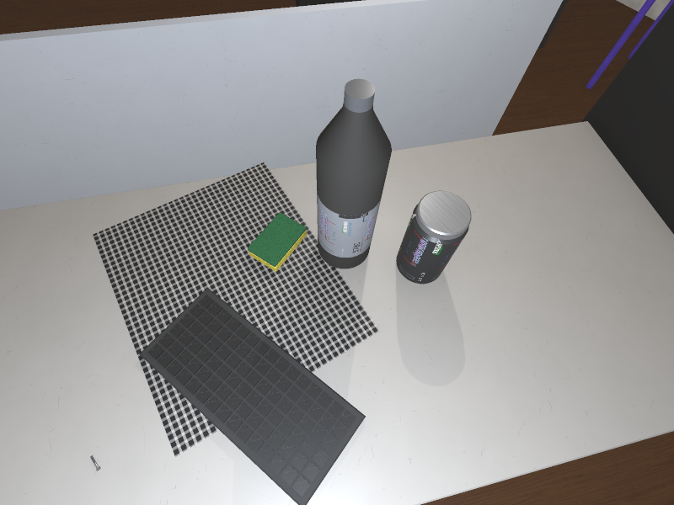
Operator: From the camera, how far is the bottle at (x=350, y=178) in inches? Tell me briefly.
Robot: Estimated at 16.5in.
Operator: From the camera, how far is the jar at (x=432, y=236) in inches? Tell me briefly.
Robot: Estimated at 19.3in.
Operator: From the camera, how far is the keyboard at (x=255, y=394) in inches? Tell me briefly.
Robot: Estimated at 20.0in.
Operator: From the camera, how far is the sponge at (x=277, y=241) in inches? Tell me briefly.
Robot: Estimated at 24.1in.
Operator: From the camera, how far is point (x=286, y=465) in inches? Tell me briefly.
Robot: Estimated at 18.6in.
Operator: From the camera, how far is point (x=275, y=457) in inches? Tell me briefly.
Robot: Estimated at 18.6in.
Operator: I'd like to know the distance between the jar at (x=432, y=236) and point (x=665, y=431). Give it in inches. Tell me briefly.
Robot: Somewhere around 16.7in.
Operator: Tell me the distance from the viewpoint to point (x=548, y=167). Give it in inches. Tell me briefly.
Robot: That's 29.2in.
